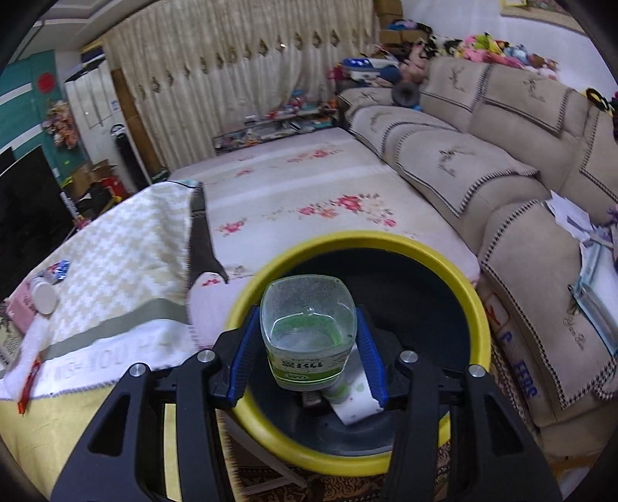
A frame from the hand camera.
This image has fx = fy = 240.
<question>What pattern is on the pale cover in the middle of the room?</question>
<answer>It has red and pink flowers on a pale background.</answer>
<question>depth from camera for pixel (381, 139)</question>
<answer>1284 millimetres.</answer>
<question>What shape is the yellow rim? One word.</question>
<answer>Round</answer>
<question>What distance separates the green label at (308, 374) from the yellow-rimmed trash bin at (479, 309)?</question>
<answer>158 millimetres.</answer>
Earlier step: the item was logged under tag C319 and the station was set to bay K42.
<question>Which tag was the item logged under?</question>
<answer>Tag C319</answer>
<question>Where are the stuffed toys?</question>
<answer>Along the top of the sofa back</answer>
